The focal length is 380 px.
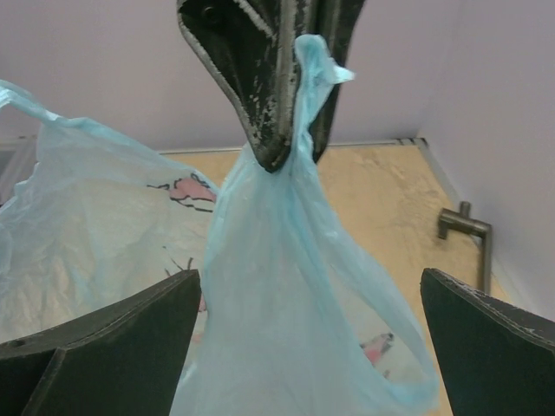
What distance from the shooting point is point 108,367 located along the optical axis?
3.36 inches

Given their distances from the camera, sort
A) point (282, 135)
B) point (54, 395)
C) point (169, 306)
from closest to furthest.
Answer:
1. point (54, 395)
2. point (282, 135)
3. point (169, 306)

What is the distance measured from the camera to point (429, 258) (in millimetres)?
586

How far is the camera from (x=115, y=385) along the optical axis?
0.088m

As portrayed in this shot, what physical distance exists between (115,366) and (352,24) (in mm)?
109

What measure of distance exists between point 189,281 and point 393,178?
64.4 centimetres

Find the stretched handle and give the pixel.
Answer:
(287, 260)

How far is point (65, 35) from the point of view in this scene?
0.651 meters

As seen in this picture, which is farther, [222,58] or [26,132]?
[26,132]

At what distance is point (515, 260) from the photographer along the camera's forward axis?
560mm

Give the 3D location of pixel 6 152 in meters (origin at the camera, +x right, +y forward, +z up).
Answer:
(-0.502, 0.749, 0.104)

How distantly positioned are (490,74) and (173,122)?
596 millimetres

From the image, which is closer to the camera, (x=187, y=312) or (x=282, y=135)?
(x=282, y=135)

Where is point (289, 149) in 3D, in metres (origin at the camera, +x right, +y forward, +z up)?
(0.003, 0.102, 0.016)

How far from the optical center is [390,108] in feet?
2.648

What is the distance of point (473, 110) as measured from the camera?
0.646 metres

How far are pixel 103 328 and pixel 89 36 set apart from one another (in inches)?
27.55

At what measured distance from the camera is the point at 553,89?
18.53 inches
